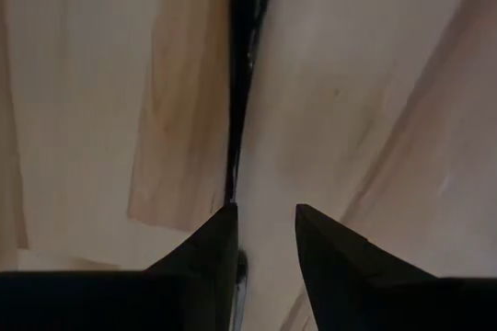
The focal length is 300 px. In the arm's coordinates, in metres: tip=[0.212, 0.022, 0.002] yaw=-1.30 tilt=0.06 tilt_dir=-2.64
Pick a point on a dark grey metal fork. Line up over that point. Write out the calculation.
Dark grey metal fork: at (236, 110)
Spot straight below the gripper: (269, 193)
Gap right in the image ≈ -0.013 m
Gap up in the image ≈ 0.036 m
Image right, in the arm's axes = (cos(yaw), sin(yaw)) = (cos(-1.30), sin(-1.30)) = (0.267, -0.964)
Image up, in the arm's axes = (-sin(yaw), cos(yaw)) = (0.964, 0.267)
Move = gap right · image right + gap up · image up = -0.013 · (0.267, -0.964) + 0.036 · (0.964, 0.267) = (0.031, 0.022) m
Goal = tip + move = (0.212, 0.022) + (0.031, 0.022) = (0.243, 0.044) m
Length of the move = √(0.031² + 0.022²) = 0.038 m
Lined up to begin with (within 0.02 m)? 0.038 ≥ 0.02, so no
